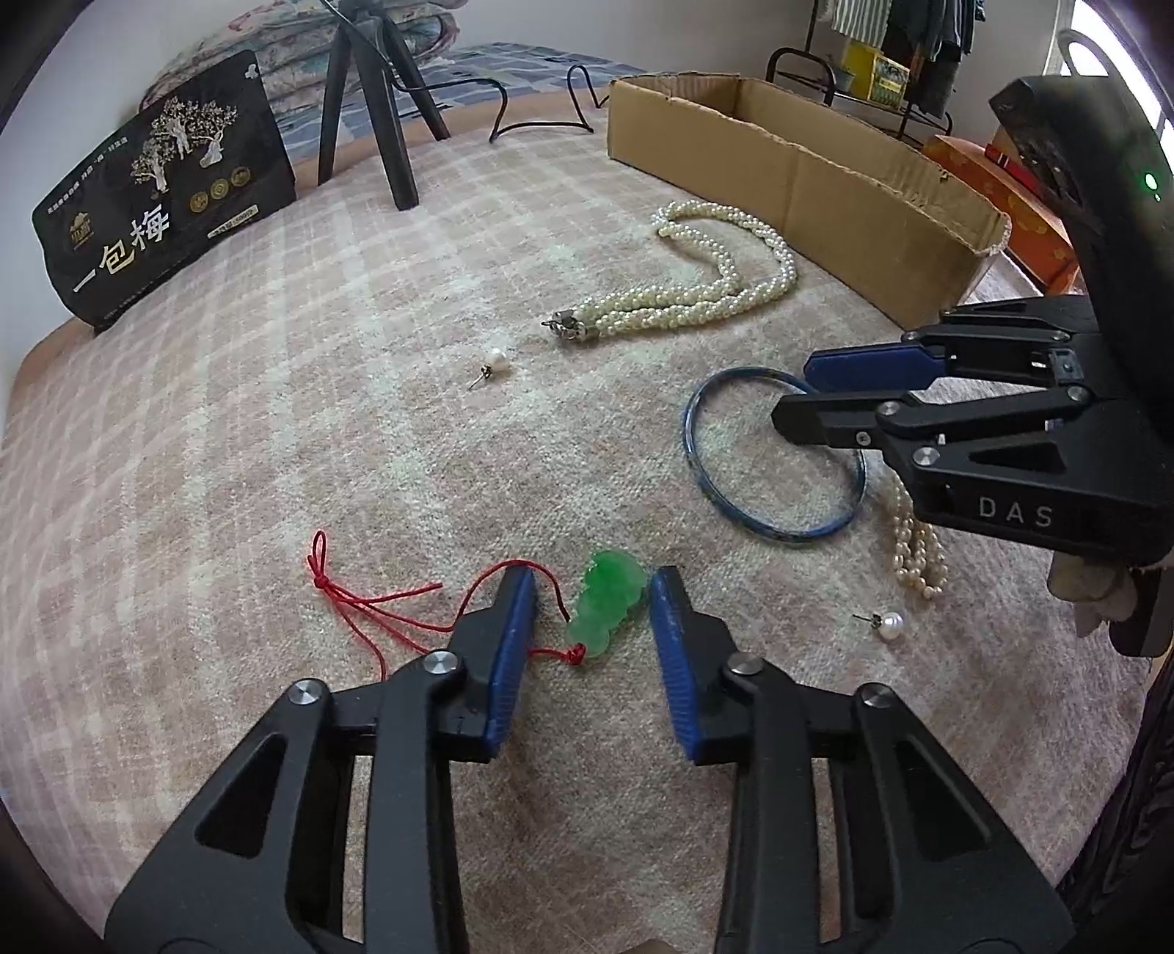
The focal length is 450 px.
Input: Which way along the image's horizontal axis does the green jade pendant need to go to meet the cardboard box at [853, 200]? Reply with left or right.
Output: Right.
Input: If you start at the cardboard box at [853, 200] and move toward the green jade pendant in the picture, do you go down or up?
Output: Down.
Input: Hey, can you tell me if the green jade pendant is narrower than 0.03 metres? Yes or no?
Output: Yes.
